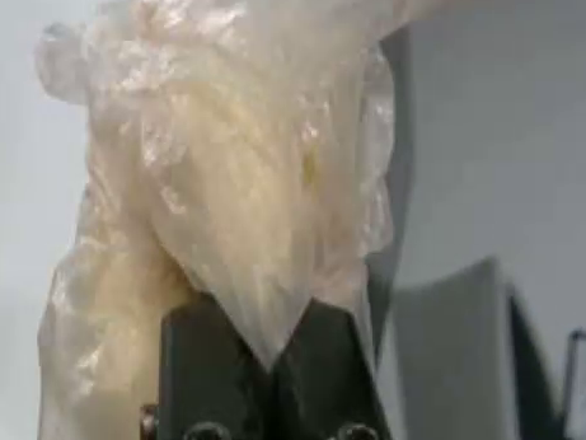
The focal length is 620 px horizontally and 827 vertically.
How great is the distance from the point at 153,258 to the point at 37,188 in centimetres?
85.0

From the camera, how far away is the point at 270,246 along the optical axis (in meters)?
0.12

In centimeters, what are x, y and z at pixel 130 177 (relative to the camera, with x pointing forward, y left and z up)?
(13.0, 3.5, 0.7)

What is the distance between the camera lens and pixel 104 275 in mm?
130

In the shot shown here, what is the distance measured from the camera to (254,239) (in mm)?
122

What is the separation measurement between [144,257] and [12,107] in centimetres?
92.4

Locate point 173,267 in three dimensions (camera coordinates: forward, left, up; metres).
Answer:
(0.130, 0.026, -0.008)

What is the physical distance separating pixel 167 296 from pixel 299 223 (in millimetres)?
30

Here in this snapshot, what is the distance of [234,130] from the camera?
0.13 m

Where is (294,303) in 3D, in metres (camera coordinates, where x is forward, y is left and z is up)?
(0.123, 0.000, -0.012)

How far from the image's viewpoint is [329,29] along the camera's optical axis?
13.7cm

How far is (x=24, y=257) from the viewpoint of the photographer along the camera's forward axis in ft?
2.88

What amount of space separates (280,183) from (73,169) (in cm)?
83.2

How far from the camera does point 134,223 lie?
0.13m

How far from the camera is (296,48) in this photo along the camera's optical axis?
0.14 meters

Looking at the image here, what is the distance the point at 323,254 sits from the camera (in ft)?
0.43
